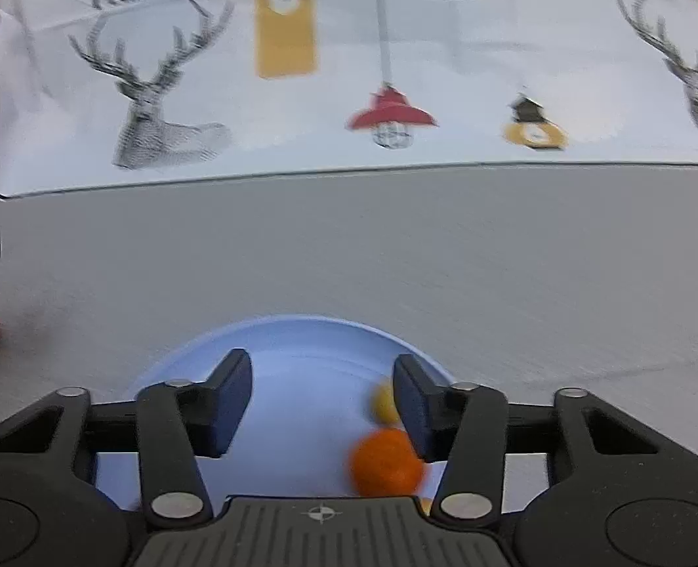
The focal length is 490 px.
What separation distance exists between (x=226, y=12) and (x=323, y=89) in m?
0.138

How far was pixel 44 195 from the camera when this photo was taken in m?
0.419

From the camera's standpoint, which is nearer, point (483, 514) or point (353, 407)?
point (483, 514)

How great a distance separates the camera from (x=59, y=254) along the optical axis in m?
0.362

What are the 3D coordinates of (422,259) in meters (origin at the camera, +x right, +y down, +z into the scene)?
(0.051, -0.016, 0.337)

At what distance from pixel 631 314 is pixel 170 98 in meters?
0.466

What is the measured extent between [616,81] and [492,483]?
0.514 metres

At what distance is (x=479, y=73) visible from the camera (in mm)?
442

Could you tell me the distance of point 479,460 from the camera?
7.2cm

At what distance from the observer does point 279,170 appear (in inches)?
16.32

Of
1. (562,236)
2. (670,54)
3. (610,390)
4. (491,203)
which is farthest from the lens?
(670,54)

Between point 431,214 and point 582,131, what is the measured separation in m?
0.199

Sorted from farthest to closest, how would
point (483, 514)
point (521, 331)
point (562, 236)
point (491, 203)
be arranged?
point (491, 203) > point (562, 236) > point (521, 331) > point (483, 514)

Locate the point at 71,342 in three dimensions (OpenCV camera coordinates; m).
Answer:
(-0.192, 0.044, 0.302)

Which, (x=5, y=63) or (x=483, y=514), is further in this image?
(x=5, y=63)

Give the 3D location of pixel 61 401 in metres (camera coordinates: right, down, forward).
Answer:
(-0.054, 0.024, 0.081)

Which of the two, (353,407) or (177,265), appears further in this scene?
(177,265)

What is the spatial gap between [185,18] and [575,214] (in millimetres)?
429

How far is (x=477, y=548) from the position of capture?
2.04 inches

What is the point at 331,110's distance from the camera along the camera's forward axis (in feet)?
1.470

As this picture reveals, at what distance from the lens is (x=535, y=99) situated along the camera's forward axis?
0.441 m

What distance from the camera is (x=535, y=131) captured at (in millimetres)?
427

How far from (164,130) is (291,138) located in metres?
0.136
